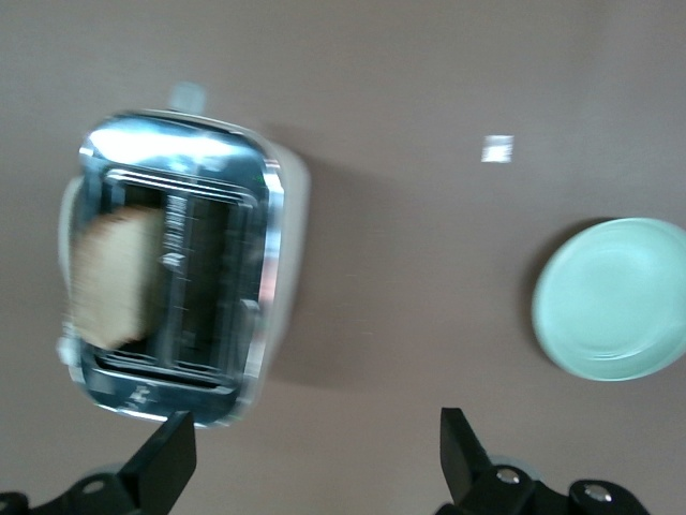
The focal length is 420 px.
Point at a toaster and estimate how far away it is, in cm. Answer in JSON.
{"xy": [229, 190], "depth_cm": 30.0}
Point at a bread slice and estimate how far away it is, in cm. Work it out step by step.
Pixel: (115, 254)
Endpoints: (112, 348), (118, 211)
Size in the image = sqrt((118 - 112)**2 + (348 - 211)**2) = 137 px
Real size ~ 10.1 cm
Distance from the camera = focal length * real size / size in the image = 420 * 10.1 / 137 = 31.0 cm
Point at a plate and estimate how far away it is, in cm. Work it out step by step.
Pixel: (608, 308)
Endpoints: (608, 222), (608, 380)
Size in the image = 380 - 222 = 158 px
Real size ~ 19.4 cm
Distance from the camera = focal length * real size / size in the image = 420 * 19.4 / 158 = 51.6 cm
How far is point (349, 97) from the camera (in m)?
0.461
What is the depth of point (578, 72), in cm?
45.2
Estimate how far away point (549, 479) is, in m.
0.556
